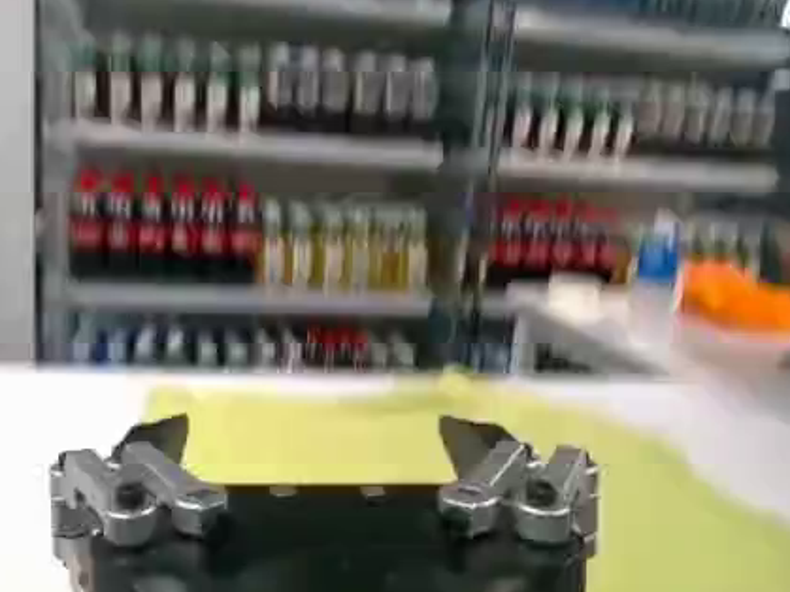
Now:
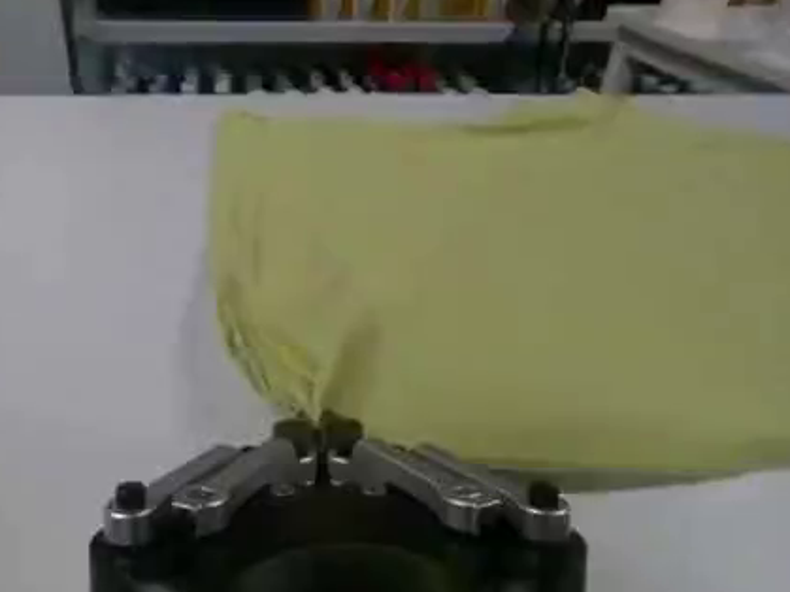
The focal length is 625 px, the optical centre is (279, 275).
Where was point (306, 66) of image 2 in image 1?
[254, 325]
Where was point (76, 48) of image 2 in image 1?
[44, 309]
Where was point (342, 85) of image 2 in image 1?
[285, 346]
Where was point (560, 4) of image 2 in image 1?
[469, 284]
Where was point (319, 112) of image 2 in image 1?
[237, 389]
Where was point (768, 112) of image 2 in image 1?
[617, 393]
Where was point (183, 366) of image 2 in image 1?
out of view
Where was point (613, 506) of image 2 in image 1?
out of view
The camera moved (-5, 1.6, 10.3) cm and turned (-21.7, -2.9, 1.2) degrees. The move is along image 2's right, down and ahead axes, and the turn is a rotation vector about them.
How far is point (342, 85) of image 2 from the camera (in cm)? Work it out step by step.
Same point in image 1: (285, 346)
Lens distortion: small
Corrected for the turn = (285, 346) rotated by (21.7, 2.9, -1.2) degrees = (317, 104)
Shift in x = 317 − 342 = -25 px
Pixels from centre = 317 − 279 = 38 px
Depth = (focal length × move right − pixels from centre × move ahead) ÷ shift = (625 × (-5) − 38 × 10.3) ÷ (-25) = (-3125 − 391.4) ÷ (-25) = -3516.4 ÷ (-25) = 140.7 cm
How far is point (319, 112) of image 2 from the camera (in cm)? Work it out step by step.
Same point in image 1: (237, 389)
Lens distortion: small
Corrected for the turn = (237, 389) rotated by (21.7, 2.9, -1.2) degrees = (269, 150)
Shift in x = 269 − 319 = -50 px
Pixels from centre = 269 − 279 = -10 px
Depth = (focal length × move right − pixels from centre × move ahead) ÷ shift = (625 × (-5) − (-10) × 10.3) ÷ (-50) = (-3125 − (-103)) ÷ (-50) = -3022 ÷ (-50) = 60.4 cm
